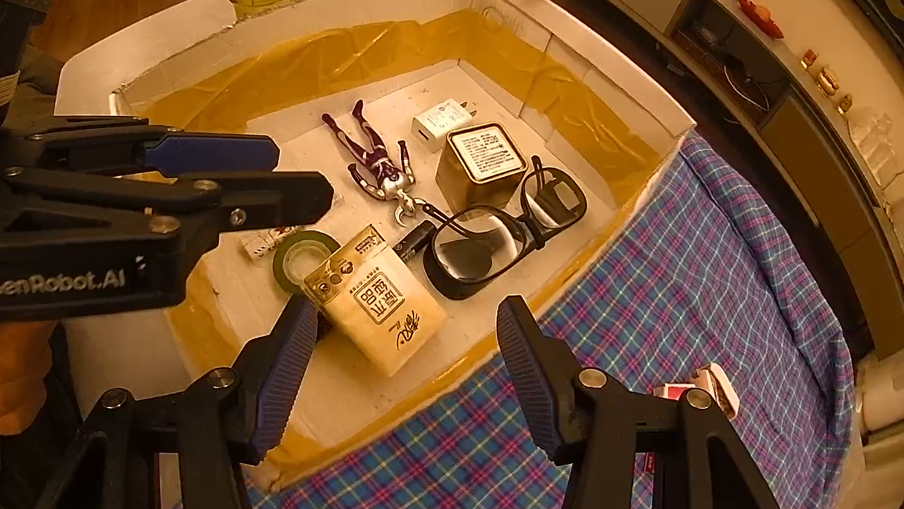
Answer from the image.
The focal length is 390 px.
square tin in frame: 1
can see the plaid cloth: 1
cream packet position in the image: (378,302)
